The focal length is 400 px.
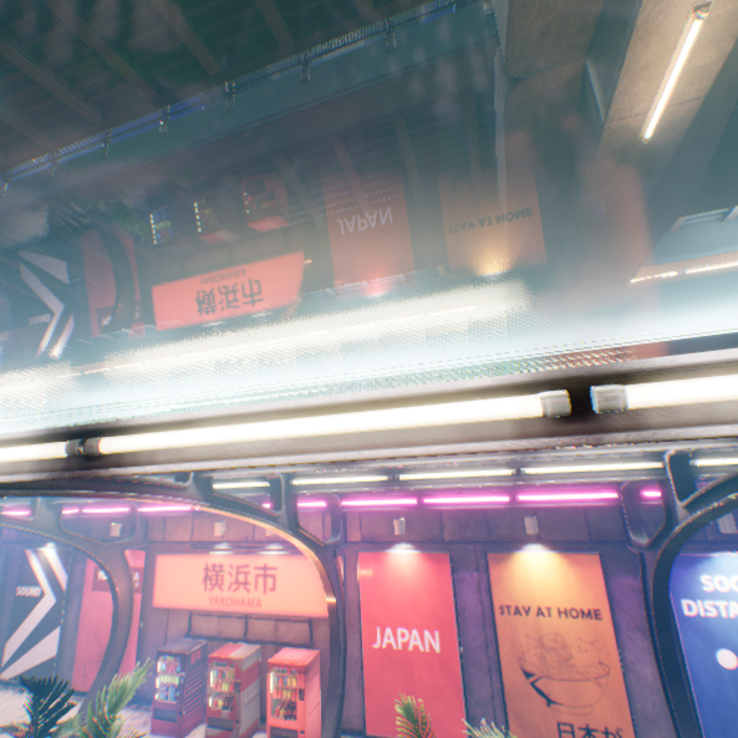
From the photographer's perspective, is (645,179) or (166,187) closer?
(645,179)

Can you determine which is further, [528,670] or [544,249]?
[544,249]

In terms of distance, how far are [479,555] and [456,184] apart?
1107 centimetres

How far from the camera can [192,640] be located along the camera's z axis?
12.4 meters

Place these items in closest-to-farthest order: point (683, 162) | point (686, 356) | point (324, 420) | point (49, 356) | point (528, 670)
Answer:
point (686, 356), point (324, 420), point (683, 162), point (528, 670), point (49, 356)

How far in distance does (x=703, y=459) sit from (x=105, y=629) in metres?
17.6

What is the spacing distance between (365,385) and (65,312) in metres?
22.5

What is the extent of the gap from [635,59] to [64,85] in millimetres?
11417

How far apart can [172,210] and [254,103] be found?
179 inches

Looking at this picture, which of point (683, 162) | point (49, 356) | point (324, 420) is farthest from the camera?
point (49, 356)

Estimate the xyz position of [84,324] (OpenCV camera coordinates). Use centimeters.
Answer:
(-1298, -206, 1774)

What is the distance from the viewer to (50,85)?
846 cm

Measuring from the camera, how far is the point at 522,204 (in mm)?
10289

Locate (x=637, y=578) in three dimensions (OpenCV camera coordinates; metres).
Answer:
(6.36, 4.94, 9.76)

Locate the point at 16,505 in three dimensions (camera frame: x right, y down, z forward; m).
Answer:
(-14.38, 5.55, 16.05)

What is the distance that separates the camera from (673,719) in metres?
8.15

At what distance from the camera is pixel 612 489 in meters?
9.47

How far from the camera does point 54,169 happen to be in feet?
45.2

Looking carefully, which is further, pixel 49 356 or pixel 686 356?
pixel 49 356

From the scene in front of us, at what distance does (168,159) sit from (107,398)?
2355 centimetres

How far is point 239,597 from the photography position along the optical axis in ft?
40.3

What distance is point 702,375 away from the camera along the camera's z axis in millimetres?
1365

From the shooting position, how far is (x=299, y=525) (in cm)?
880
